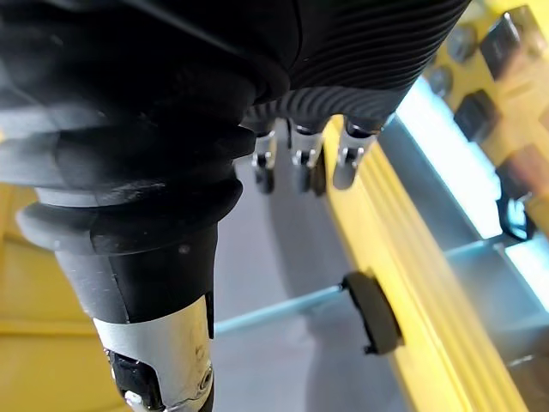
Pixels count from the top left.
Query: Let me know the depth of point column 465, row 347. Use metres. A rough figure will do. Use a full sentence.
Result: Point column 465, row 347 lies at roughly 0.26 meters from the camera.
Query: Is it the case that point column 344, row 79 lies farther from the camera than point column 394, row 337?
Result: nope
Query: Distance between point column 465, row 347 and point column 400, row 218 please
Use metres. A rough figure will do. Use a full sentence.
Result: As the crow flies, point column 465, row 347 to point column 400, row 218 is 0.15 meters.
